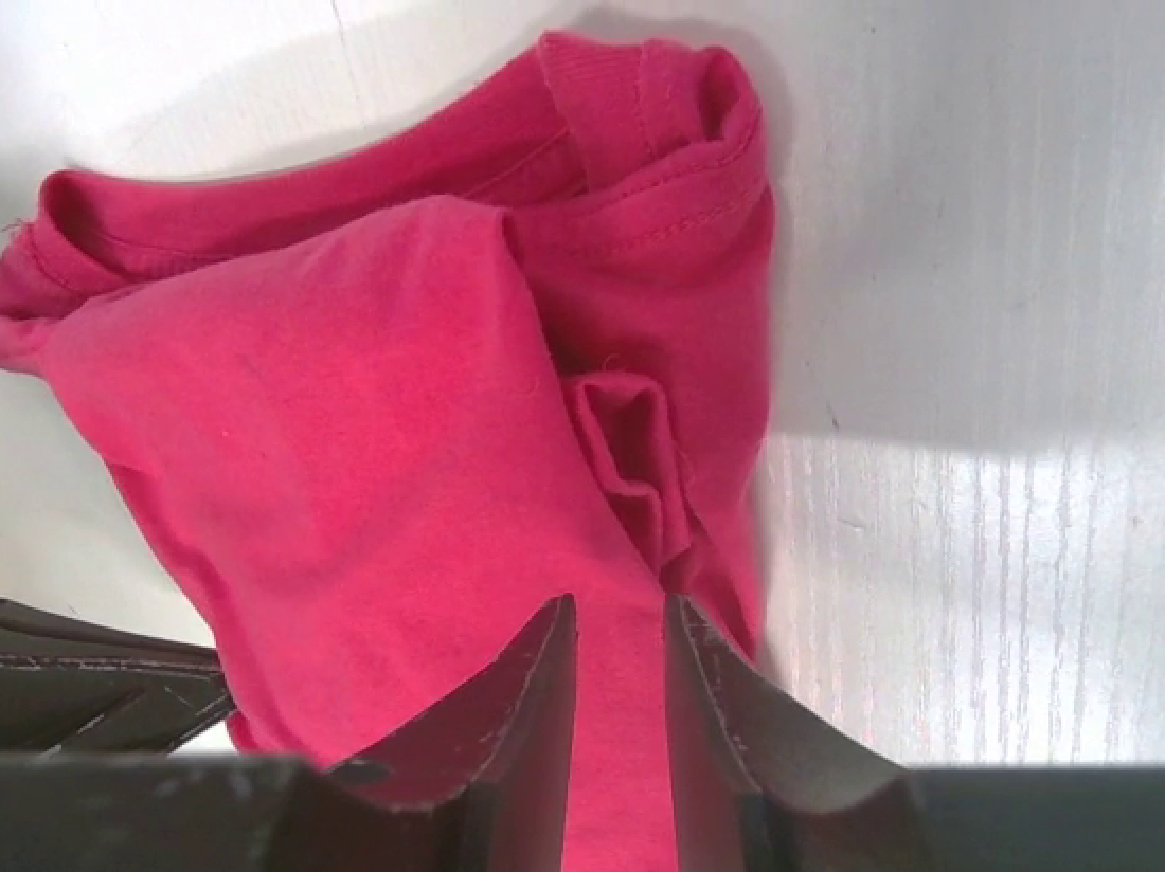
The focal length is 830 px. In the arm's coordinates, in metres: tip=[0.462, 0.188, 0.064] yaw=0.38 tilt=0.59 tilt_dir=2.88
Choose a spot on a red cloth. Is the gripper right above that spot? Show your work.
Red cloth: pixel (407, 390)
Going straight down, the gripper lands at: (647, 583)
Gap right in the picture ≈ -0.043 m
Gap up in the picture ≈ 0.035 m
Picture right, in the arm's axes = (cos(yaw), sin(yaw)) = (cos(0.38), sin(0.38)) = (0.929, 0.371)
Picture up, in the arm's axes = (-sin(yaw), cos(yaw)) = (-0.371, 0.929)
Move = gap right · picture right + gap up · picture up = -0.043 · (0.929, 0.371) + 0.035 · (-0.371, 0.929) = (-0.053, 0.017) m
Goal = tip + move = (0.462, 0.188) + (-0.053, 0.017) = (0.409, 0.205) m
Distance to move = √((-0.053)² + 0.017²) = 0.056 m
Lined up (within 0.02 m)? 0.056 ≥ 0.02, so no
